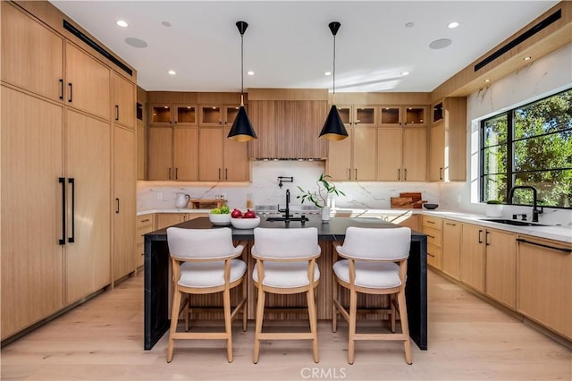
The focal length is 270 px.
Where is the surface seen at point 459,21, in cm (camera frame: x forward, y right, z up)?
(266, 169, 163)

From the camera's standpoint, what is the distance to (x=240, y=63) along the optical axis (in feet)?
11.8

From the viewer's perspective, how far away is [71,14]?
2.60 m

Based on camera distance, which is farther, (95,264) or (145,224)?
(145,224)

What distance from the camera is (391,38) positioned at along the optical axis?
116 inches

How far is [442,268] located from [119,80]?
5011 millimetres

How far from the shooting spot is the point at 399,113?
15.6 feet

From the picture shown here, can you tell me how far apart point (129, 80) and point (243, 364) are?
3635mm

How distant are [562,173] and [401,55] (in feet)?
6.99

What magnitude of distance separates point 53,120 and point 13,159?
1.73ft

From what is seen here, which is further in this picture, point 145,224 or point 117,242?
point 145,224

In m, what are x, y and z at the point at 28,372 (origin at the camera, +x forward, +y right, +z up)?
(1.88, -1.77, -1.25)

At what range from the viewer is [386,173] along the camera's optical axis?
4.77 m

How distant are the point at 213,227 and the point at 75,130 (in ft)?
5.83

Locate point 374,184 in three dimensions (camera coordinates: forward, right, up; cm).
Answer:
(509, 165, 11)

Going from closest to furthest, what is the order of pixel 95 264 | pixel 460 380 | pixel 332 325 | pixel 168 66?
pixel 460 380 < pixel 332 325 < pixel 95 264 < pixel 168 66

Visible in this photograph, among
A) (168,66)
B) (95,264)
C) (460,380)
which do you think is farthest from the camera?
(168,66)

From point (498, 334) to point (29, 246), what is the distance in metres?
4.04

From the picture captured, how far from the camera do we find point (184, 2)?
240 cm

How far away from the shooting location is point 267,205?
5.04 m

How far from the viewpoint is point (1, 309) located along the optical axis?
2.03 meters

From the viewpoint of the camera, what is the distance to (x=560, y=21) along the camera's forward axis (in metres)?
2.34

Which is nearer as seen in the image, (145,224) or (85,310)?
(85,310)
